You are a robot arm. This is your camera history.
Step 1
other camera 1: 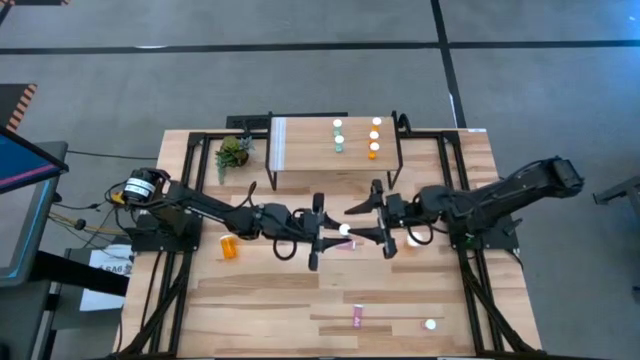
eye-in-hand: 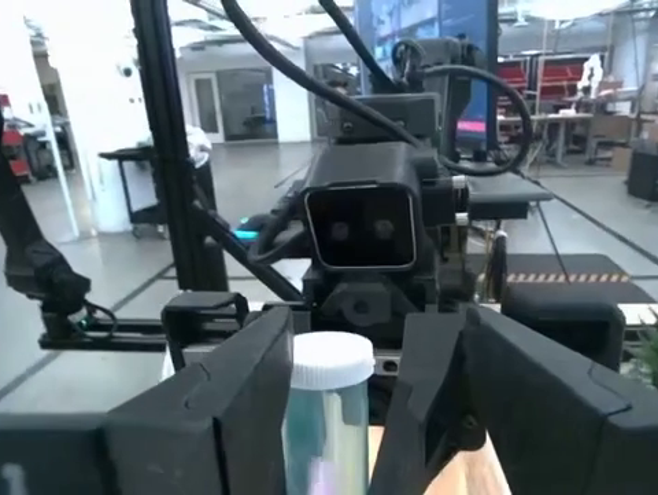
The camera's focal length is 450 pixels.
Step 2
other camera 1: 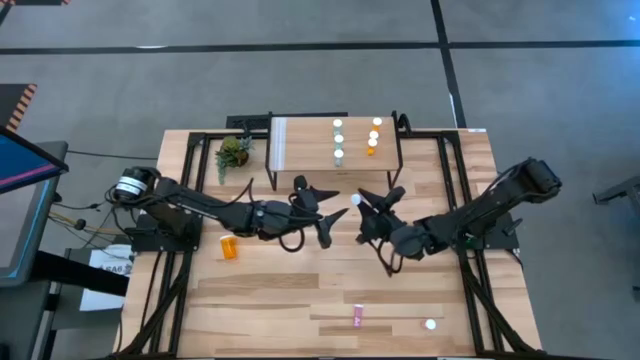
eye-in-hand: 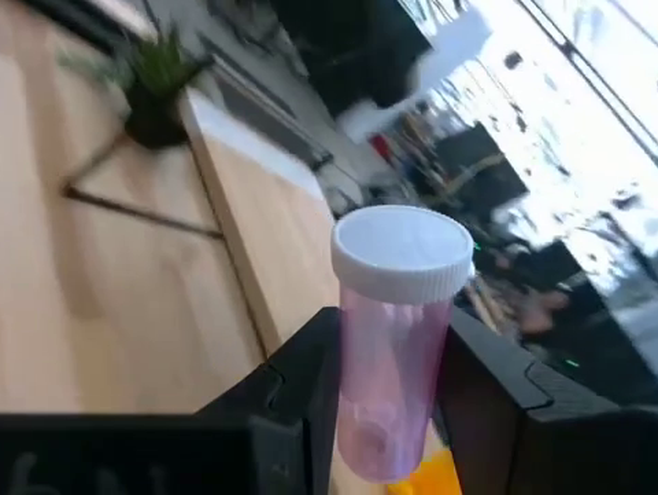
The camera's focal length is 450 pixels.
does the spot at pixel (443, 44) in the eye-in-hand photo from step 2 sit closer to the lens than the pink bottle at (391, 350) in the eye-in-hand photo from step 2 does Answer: No
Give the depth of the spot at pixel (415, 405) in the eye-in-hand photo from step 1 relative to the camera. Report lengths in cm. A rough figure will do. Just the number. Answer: 14
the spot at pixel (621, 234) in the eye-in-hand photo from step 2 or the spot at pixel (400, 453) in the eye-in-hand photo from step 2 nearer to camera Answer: spot at pixel (400, 453) in the eye-in-hand photo from step 2
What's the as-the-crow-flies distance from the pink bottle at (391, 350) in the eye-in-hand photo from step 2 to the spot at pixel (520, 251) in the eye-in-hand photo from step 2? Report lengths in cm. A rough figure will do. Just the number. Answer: 381
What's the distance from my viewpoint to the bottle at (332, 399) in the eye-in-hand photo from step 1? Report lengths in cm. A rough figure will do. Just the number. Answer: 11
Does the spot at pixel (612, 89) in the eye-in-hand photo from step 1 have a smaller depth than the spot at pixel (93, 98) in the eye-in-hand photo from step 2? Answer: No
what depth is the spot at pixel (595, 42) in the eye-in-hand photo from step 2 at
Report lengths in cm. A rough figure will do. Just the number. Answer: 364
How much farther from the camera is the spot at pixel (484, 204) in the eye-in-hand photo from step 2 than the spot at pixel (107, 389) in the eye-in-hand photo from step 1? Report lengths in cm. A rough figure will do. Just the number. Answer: 99
